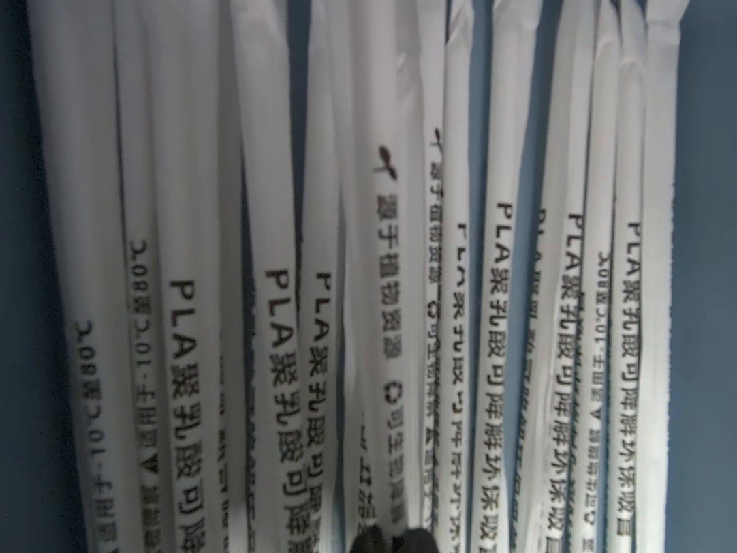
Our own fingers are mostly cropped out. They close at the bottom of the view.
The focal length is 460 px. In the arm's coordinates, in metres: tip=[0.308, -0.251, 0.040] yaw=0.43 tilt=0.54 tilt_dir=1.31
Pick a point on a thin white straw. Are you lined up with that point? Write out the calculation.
Thin white straw: at (389, 330)
Going straight down, the gripper lands at: (385, 548)
Offset right in the image ≈ 0.003 m
Offset up in the image ≈ 0.042 m
Image right, in the arm's axes = (cos(yaw), sin(yaw)) = (cos(0.43), sin(0.43)) = (0.909, 0.417)
Image up, in the arm's axes = (-sin(yaw), cos(yaw)) = (-0.417, 0.909)
Move = offset right · image right + offset up · image up = 0.003 · (0.909, 0.417) + 0.042 · (-0.417, 0.909) = (-0.015, 0.039) m
Goal = tip + move = (0.308, -0.251) + (-0.015, 0.039) = (0.293, -0.212) m
Distance to move = √((-0.015)² + 0.039²) = 0.042 m
Lined up (within 0.02 m)? 0.042 ≥ 0.02, so no
